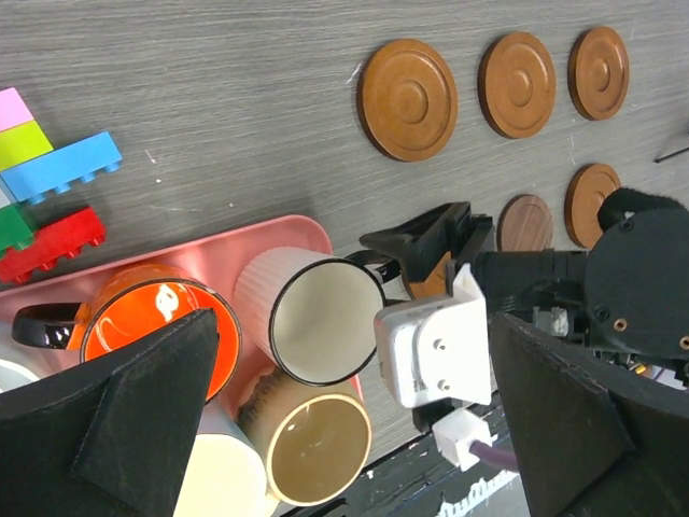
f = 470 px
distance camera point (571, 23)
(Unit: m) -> 0.535 m
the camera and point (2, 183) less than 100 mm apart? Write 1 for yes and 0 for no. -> 0
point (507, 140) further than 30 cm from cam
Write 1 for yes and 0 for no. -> 1
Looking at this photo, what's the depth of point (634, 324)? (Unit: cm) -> 17.1 cm
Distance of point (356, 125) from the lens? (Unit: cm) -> 41.7 cm
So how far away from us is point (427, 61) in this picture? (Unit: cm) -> 43.4 cm
